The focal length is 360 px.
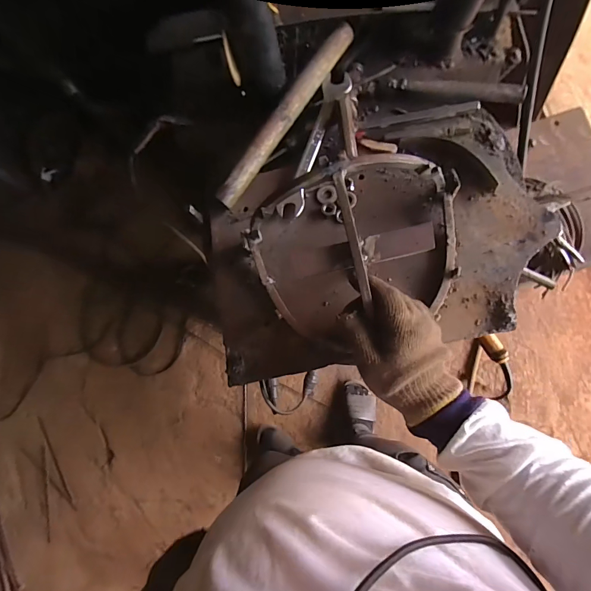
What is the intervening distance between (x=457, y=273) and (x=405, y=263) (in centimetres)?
6.2

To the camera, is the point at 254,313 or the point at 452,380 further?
the point at 254,313

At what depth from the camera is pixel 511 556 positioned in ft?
0.939

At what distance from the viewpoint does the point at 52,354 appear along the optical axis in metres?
1.379

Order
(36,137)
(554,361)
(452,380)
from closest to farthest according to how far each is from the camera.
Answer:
(452,380)
(554,361)
(36,137)

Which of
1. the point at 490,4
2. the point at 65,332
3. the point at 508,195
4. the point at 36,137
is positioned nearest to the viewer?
the point at 508,195

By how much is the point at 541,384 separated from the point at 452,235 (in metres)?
0.972

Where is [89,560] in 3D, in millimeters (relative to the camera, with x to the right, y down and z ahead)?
(-680, 876, 1180)

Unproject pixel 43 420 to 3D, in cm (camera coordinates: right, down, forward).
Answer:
(-92.6, 46.0, 131.4)

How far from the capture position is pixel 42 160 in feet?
4.284

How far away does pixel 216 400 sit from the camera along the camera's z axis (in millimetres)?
1308

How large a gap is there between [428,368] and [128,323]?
125.7cm

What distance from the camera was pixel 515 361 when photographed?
1139 millimetres

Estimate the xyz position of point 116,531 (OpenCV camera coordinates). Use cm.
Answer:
(-61.8, 81.2, 123.1)

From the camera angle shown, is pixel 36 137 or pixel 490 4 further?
pixel 36 137

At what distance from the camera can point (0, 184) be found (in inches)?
54.38

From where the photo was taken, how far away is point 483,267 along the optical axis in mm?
423

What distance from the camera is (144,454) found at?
1.279 m

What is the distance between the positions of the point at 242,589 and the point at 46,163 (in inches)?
60.60

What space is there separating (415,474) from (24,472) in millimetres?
1492

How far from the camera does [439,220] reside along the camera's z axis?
1.457 feet

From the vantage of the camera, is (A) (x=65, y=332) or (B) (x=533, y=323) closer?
(B) (x=533, y=323)

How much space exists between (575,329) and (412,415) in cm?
109.5
